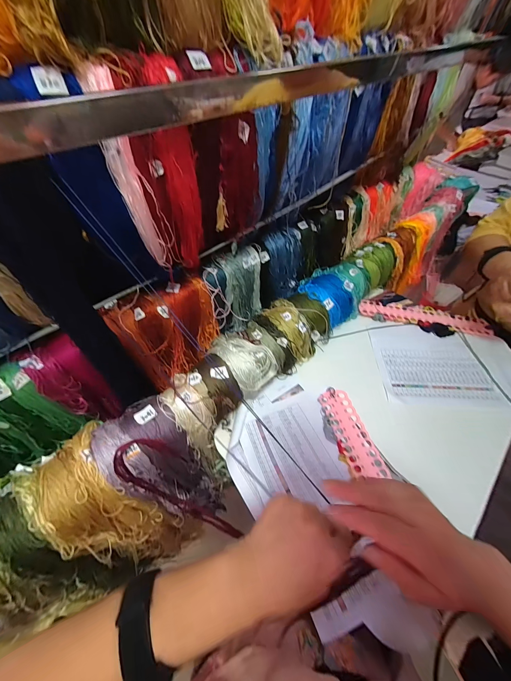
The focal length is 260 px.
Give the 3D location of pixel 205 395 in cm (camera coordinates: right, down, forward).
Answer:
(-8.0, 8.8, 40.9)

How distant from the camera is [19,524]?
29.4 cm

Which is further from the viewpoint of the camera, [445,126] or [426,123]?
[445,126]

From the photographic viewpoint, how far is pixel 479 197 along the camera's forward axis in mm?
1486

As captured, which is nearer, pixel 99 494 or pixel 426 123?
pixel 99 494

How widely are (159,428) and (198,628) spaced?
230 millimetres

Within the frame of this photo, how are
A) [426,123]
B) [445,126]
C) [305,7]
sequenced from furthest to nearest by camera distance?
1. [445,126]
2. [426,123]
3. [305,7]

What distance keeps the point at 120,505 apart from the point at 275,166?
1.950 ft

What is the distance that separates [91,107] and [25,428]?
0.45m

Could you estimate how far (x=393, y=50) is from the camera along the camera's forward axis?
1.505 feet

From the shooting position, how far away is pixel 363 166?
0.63 metres

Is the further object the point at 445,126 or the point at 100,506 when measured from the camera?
the point at 445,126

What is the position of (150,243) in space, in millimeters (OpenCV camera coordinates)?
(-154, -142, 376)

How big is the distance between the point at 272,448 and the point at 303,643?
0.23 meters

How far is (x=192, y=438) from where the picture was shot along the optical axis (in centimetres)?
42.1

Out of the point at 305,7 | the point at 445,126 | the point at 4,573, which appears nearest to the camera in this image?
the point at 4,573

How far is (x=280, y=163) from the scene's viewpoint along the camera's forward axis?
1.508 ft

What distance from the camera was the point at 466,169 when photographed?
1682 mm

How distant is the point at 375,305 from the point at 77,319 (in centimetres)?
61.2

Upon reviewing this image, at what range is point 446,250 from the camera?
1313 mm

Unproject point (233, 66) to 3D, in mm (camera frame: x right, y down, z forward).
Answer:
(-27, -346, 323)

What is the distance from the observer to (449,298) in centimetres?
154.6

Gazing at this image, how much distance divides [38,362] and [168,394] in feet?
0.65
